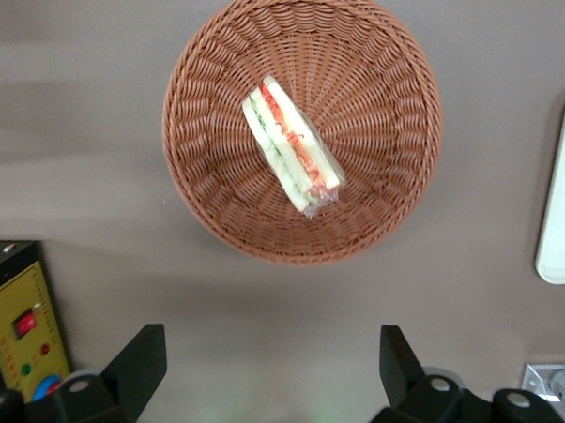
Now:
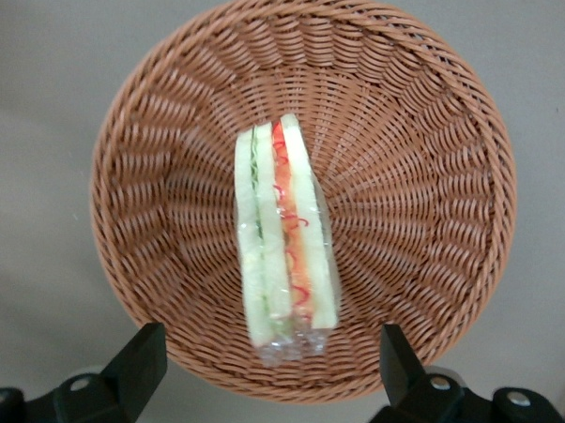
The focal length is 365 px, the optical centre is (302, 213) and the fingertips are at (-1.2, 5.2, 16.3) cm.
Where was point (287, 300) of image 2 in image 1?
[308, 180]
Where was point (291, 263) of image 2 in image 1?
[302, 160]
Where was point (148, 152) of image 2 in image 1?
[193, 138]
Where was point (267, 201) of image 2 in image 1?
[275, 134]
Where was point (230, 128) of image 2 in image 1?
[235, 102]
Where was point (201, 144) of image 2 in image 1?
[221, 120]
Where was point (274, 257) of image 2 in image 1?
[291, 161]
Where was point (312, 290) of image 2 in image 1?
[319, 169]
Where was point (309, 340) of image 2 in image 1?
[329, 199]
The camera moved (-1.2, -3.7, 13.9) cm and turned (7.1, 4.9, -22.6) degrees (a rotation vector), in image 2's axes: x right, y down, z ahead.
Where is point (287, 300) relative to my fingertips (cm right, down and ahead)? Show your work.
In image 1: (308, 180)
Lens distortion: small
Without the rotation = (308, 180) rotated by (-7.1, -4.9, 22.6) degrees = (281, 223)
Shift in y = 223 - 300 = -77 px
Pixels from centre = 223 - 213 = 10 px
Depth = (focal length × move down - pixels from centre × move ahead) / shift = (365 × (-3.7) - 10 × 13.9) / (-77) = (-1350.5 - 139) / (-77) = -1489.5 / (-77) = 19.3 cm
Right of the camera = (x - centre x) × depth / focal length = (287 - 302) × 19.3 / 365 = -0.8 cm
Down from the camera = (y - centre y) × depth / focal length = (300 - 213) × 19.3 / 365 = 4.6 cm
Offset = (right, down, depth) - fingertips = (-0.8, 4.6, 19.3) - (-1.2, 5.2, 16.3) = (0.4, -0.6, 3.0) cm
Would the fingertips close on that exact spot? no
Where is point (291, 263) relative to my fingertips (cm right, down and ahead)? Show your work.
In image 1: (302, 160)
Lens distortion: small
Without the rotation = (302, 160) rotated by (-7.1, -4.9, 22.6) degrees = (283, 202)
Shift in y = 202 - 263 = -61 px
Pixels from centre = 202 - 213 = -11 px
Depth = (focal length × move down - pixels from centre × move ahead) / shift = (365 × (-3.7) - (-11) × 13.9) / (-61) = (-1350.5 - (-152.9)) / (-61) = -1197.6 / (-61) = 19.6 cm
Right of the camera = (x - centre x) × depth / focal length = (291 - 302) × 19.6 / 365 = -0.6 cm
Down from the camera = (y - centre y) × depth / focal length = (263 - 213) × 19.6 / 365 = 2.7 cm
Offset = (right, down, depth) - fingertips = (-0.6, 2.7, 19.6) - (-1.2, 5.2, 16.3) = (0.6, -2.5, 3.3) cm
Would the fingertips close on that exact spot? no
